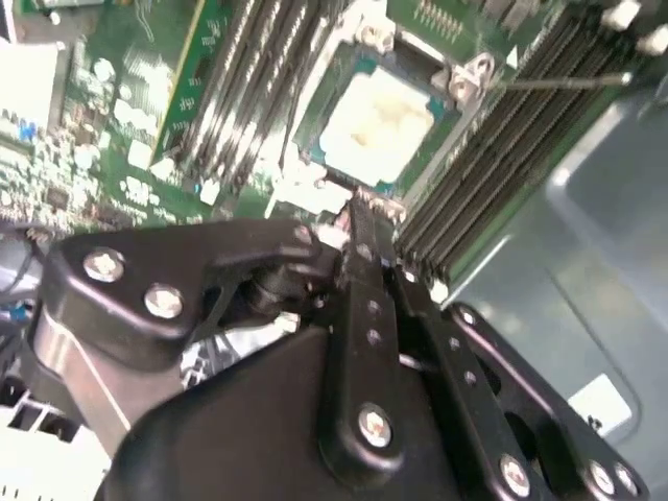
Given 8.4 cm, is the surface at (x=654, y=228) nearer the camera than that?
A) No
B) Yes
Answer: A
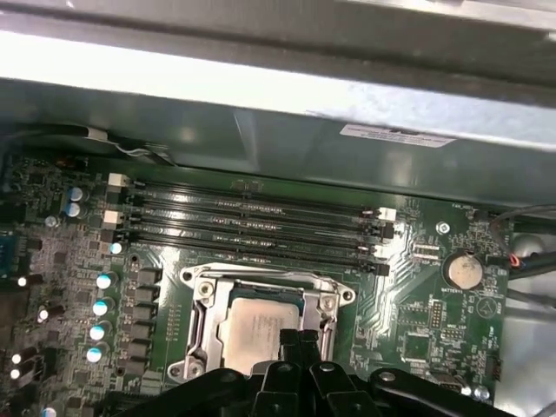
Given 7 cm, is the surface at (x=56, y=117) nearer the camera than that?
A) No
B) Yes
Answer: A
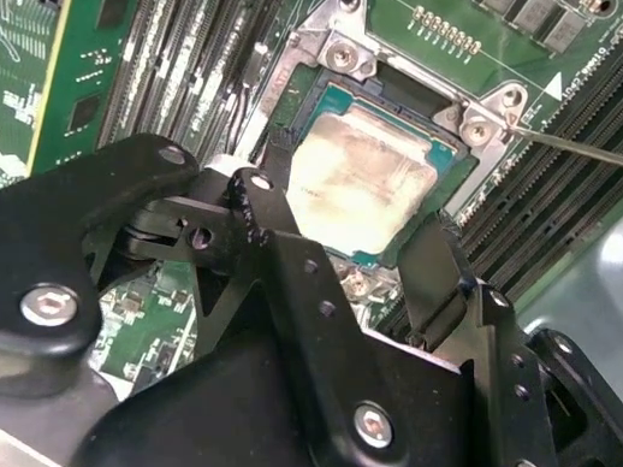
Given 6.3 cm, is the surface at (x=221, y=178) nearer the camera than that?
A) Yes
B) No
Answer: B
